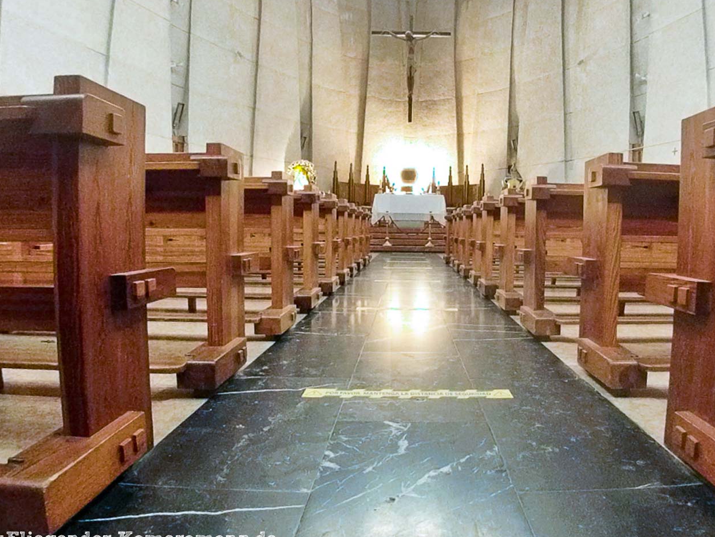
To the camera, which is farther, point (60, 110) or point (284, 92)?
point (284, 92)

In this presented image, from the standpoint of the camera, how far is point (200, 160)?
6.92ft

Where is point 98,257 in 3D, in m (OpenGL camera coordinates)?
(-0.61, 0.03, -1.23)

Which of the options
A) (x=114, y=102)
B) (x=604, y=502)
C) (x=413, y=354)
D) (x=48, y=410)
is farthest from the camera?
(x=413, y=354)

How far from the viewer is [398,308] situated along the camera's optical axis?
365 cm

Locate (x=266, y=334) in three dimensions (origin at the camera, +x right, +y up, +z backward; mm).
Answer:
(-492, -370, -2768)

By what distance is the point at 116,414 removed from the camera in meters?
1.33

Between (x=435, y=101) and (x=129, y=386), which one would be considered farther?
(x=435, y=101)

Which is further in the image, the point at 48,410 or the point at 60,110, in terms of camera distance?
the point at 48,410

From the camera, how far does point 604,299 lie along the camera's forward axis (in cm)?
189

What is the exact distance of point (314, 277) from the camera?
390 cm

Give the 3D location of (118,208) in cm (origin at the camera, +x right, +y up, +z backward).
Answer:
(-60, 16, -131)

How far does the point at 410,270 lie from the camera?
6.53m

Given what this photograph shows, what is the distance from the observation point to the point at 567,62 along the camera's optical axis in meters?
10.4

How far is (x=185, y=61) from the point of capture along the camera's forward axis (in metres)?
8.80

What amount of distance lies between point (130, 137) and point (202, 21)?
29.7ft

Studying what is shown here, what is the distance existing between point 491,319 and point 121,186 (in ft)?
8.22

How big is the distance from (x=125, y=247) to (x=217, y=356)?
0.77 meters

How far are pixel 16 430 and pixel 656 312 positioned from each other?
3613mm

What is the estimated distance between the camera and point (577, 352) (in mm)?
2199

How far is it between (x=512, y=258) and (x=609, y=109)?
705cm

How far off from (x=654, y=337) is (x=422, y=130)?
42.0ft

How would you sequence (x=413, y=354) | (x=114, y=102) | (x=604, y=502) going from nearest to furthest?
(x=604, y=502), (x=114, y=102), (x=413, y=354)
